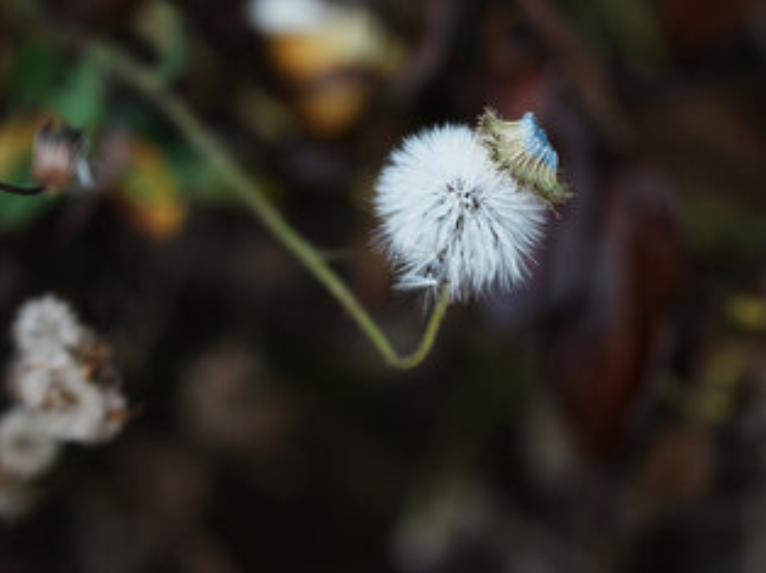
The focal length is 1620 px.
The breadth of the fuzzy white seed located at [454, 215] is about 0.019m.
From the viewpoint of this photo, the thin twig located at [259, 198] is 0.202m away.
Seen from the camera, the fuzzy white seed located at [454, 215] lies at a depth of 0.174m.
